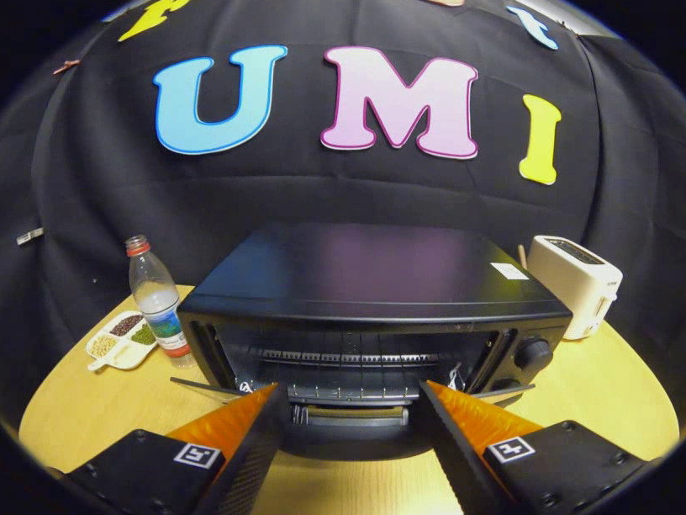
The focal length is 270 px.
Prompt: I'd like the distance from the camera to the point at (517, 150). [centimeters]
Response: 52.2 cm.

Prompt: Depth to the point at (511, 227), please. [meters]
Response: 0.612 m.

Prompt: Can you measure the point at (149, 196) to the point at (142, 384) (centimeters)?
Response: 52.8 cm.

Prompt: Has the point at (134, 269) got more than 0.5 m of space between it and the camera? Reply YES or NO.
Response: NO.

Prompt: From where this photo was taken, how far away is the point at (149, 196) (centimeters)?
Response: 55.8 cm.

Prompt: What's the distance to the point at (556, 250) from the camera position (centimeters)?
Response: 41.5 cm.

